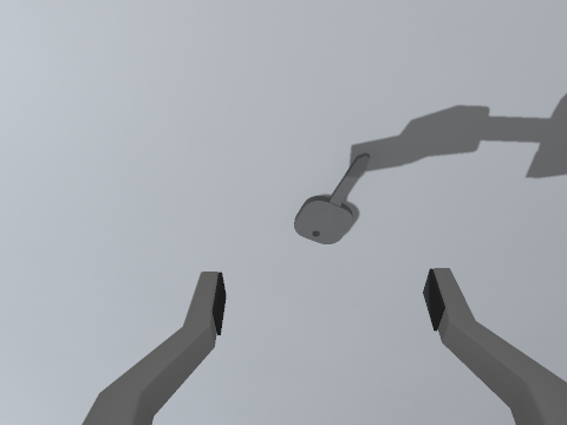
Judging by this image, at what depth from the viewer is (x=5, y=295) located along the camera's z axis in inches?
10.29

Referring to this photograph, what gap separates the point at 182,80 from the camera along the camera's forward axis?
16.6 centimetres

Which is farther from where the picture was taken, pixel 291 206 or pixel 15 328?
pixel 15 328

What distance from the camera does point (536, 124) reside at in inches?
6.50

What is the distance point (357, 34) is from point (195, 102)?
0.067 meters

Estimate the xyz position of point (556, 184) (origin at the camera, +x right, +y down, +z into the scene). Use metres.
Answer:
(0.120, -0.012, 0.182)

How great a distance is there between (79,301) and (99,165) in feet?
0.346

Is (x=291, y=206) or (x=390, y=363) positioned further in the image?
(x=390, y=363)

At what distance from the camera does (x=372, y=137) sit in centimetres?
17.5

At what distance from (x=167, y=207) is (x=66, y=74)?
0.069 meters

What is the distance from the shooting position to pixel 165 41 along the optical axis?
15.7cm

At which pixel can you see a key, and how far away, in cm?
[330,209], 19.6 cm

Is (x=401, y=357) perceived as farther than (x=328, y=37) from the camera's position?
Yes

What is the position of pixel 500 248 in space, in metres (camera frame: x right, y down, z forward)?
(0.109, 0.018, 0.209)

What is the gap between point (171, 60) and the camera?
0.161 m

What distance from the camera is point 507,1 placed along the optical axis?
0.454 ft

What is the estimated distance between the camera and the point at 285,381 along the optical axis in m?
0.306

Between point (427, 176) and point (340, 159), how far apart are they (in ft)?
0.128
